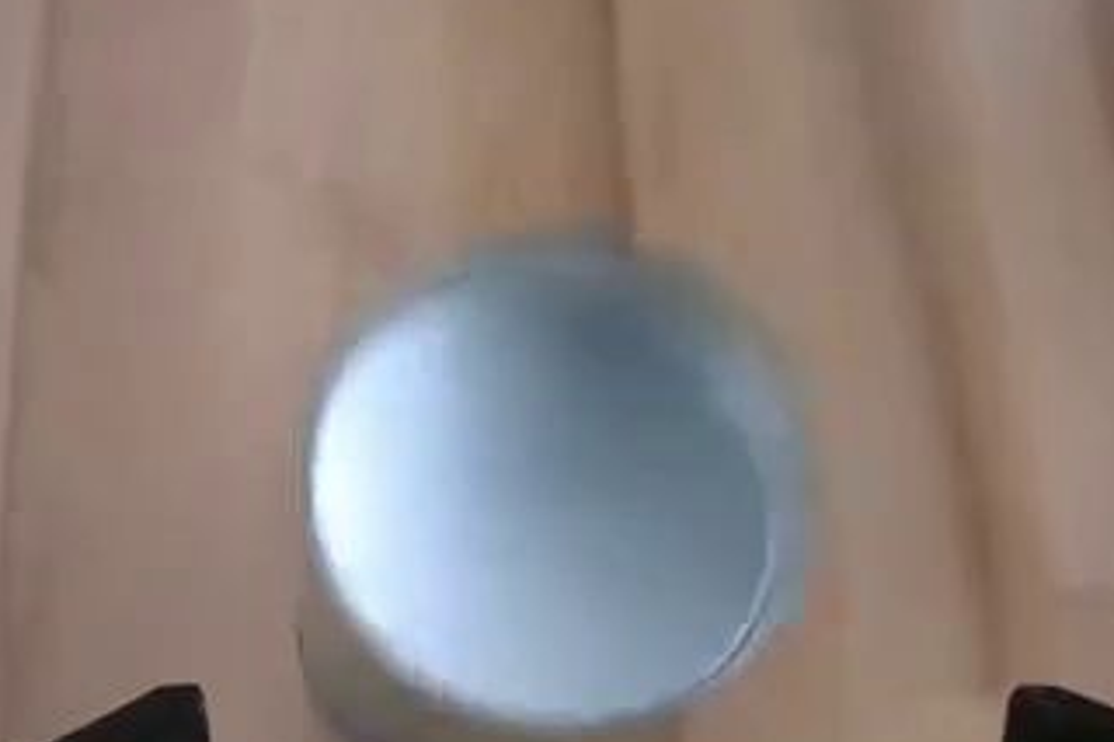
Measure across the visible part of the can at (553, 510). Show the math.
Actual size ~ 6.2 cm
Edge pixels: (308, 510), (802, 510)
Size in pixels = 802 - 308 = 494 px
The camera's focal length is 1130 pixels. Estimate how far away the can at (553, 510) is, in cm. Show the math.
Distance = focal length * actual size / size in pixels = 1130 * 6.2 / 494 = 14.2 cm
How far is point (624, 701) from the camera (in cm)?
13.5
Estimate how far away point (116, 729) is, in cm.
9.3
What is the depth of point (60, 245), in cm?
23.5
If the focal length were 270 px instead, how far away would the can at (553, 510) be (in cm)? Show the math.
Distance = focal length * actual size / size in pixels = 270 * 6.2 / 494 = 3.4 cm
